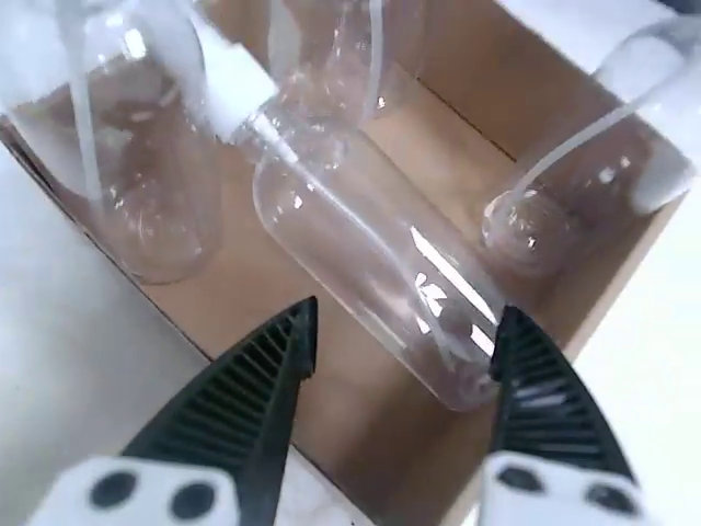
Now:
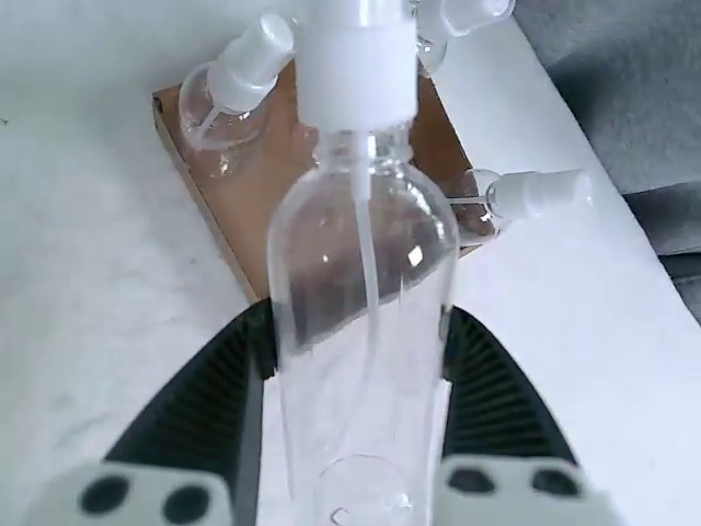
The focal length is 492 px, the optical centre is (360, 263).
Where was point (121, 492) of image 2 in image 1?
on the gripper
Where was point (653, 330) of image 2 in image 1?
out of view
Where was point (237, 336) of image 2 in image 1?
on the gripper
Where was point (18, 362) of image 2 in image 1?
out of view
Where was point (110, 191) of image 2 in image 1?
out of view
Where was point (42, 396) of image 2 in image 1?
out of view
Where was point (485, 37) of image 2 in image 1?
out of view
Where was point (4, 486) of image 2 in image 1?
out of view
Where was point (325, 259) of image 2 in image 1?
moved
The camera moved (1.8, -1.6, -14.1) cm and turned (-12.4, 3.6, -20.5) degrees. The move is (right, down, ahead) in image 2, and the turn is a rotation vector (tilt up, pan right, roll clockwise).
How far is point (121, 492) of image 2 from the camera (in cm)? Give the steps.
In image 1: it moves with the camera, so can't triangulate
Depth by eye ≈ 7.2 cm
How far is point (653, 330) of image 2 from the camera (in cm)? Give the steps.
In image 1: out of view, so can't triangulate
Depth by eye ≈ 42.4 cm
